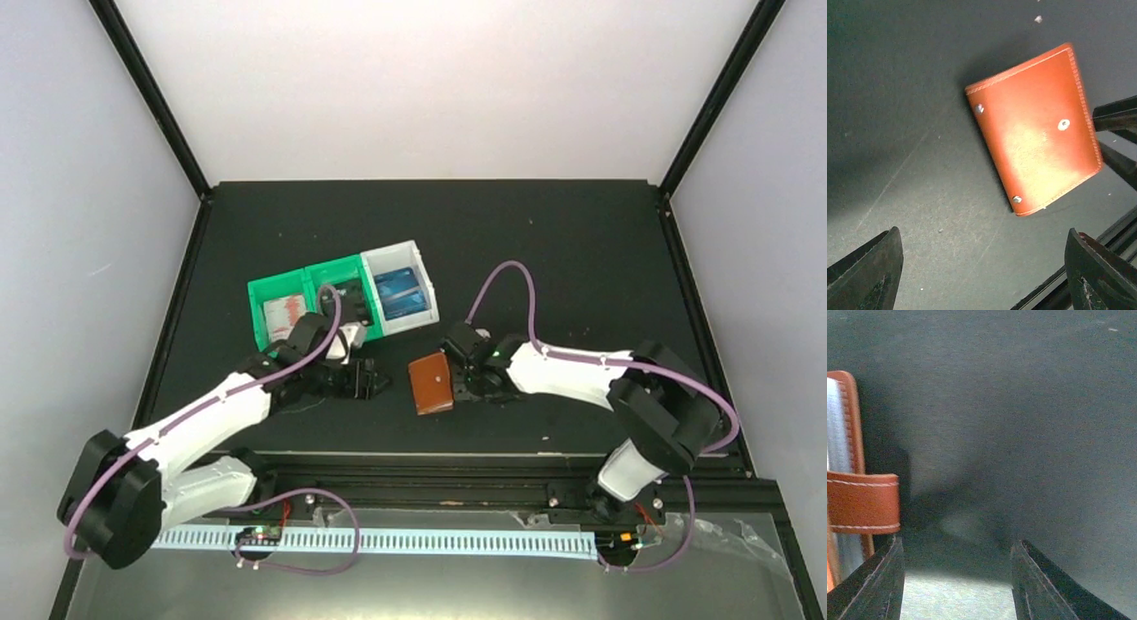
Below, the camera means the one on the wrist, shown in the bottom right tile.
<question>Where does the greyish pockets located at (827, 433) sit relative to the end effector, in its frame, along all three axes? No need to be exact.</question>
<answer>Head 0.04 m to the left, 0.05 m up and 0.01 m forward.</answer>
